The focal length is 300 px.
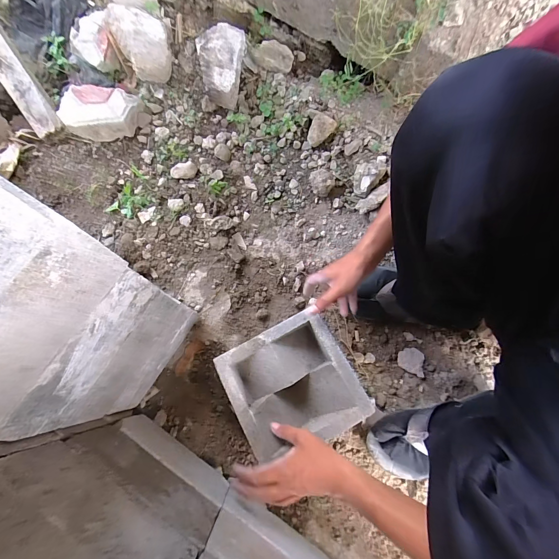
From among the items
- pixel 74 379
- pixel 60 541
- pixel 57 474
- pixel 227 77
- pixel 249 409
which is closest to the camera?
pixel 60 541

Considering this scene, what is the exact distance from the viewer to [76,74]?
71.0 centimetres

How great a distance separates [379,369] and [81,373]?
502mm

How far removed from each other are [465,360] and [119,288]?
629mm

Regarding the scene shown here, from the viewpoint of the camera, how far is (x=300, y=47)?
0.691 m

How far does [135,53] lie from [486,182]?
0.776 meters

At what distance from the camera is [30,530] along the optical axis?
22.5 cm

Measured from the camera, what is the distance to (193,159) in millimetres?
678

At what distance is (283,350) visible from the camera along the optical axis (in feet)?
1.693

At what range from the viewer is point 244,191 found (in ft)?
2.207

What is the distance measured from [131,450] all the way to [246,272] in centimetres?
36.9

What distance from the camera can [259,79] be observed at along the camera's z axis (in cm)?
70.5

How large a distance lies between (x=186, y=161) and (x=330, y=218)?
0.348m

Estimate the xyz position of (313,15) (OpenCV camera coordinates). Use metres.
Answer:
(0.068, -0.535, 0.601)

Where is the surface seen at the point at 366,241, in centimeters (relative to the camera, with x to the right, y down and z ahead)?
(13.7, -6.0, 46.7)

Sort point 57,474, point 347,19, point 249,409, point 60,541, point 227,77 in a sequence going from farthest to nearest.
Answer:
point 227,77 → point 347,19 → point 249,409 → point 57,474 → point 60,541

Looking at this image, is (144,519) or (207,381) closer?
(144,519)

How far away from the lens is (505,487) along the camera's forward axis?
0.201m

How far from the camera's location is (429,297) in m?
0.423

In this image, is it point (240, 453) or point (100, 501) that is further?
point (240, 453)

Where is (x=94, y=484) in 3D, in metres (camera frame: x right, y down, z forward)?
(-0.194, 0.216, 0.312)

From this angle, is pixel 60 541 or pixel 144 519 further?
pixel 144 519

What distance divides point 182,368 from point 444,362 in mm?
520
